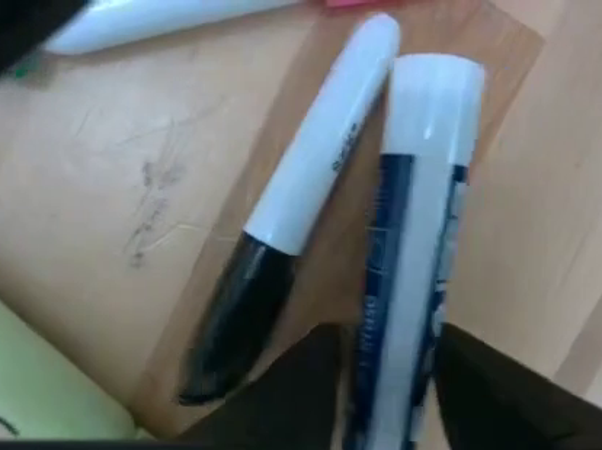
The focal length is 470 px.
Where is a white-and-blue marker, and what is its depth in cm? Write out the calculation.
Position in the image: (436, 80)
Edge pixels: (365, 285), (443, 295)
Apparent span = sqrt((443 - 365)^2 + (295 - 285)^2) = 79 px
Physical span ≈ 1.3 cm
Depth = focal length * physical span / apparent span = 470 * 1.3 / 79 = 7.7 cm
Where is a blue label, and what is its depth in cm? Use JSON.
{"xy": [391, 195], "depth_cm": 7.6}
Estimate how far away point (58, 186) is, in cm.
8.1
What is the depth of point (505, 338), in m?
0.096
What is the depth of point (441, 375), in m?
0.096
